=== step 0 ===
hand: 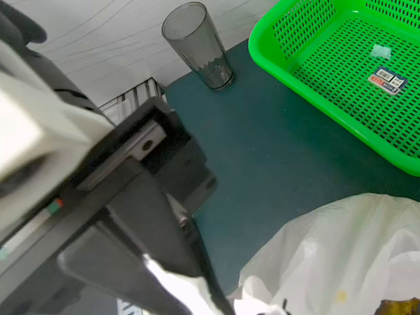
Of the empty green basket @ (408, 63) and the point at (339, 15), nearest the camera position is the empty green basket @ (408, 63).
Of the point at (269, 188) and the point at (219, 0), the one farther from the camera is the point at (219, 0).
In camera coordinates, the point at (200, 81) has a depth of sixty-eight centimetres.
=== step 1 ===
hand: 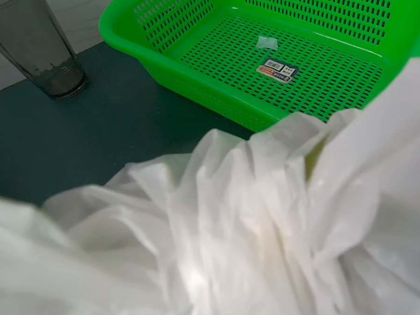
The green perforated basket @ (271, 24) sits fifty-one centimetres from the camera.
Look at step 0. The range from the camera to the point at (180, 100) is sixty-eight centimetres.
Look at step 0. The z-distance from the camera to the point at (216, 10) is sixty-six centimetres.
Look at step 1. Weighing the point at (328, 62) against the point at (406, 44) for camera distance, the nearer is the point at (406, 44).
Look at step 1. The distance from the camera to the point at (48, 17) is forty-four centimetres.
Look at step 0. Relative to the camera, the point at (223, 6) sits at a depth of sixty-six centimetres.
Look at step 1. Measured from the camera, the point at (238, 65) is forty-eight centimetres away.
